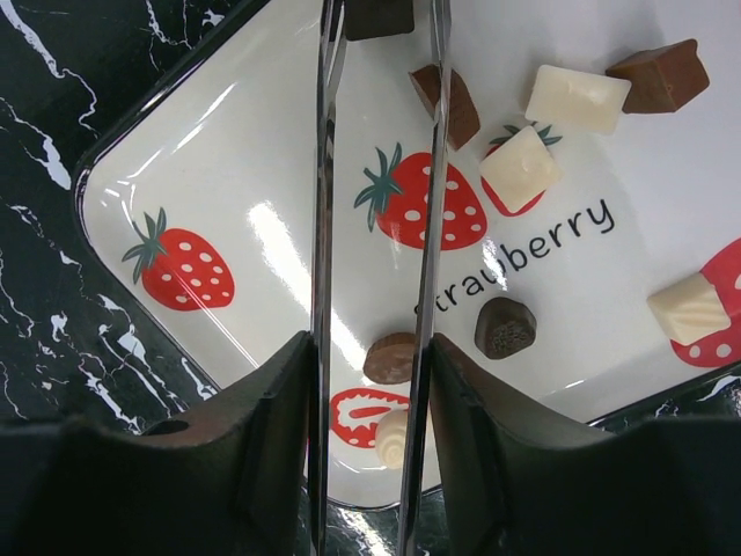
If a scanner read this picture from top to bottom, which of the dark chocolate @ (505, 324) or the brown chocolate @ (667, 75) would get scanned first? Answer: the brown chocolate
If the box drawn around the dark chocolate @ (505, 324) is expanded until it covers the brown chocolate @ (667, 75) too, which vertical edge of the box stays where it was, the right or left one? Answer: left
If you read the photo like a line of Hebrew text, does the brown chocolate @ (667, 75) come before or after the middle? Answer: before
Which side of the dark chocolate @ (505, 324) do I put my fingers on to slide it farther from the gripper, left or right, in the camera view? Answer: left
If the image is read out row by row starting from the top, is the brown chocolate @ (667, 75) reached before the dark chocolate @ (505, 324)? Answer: yes
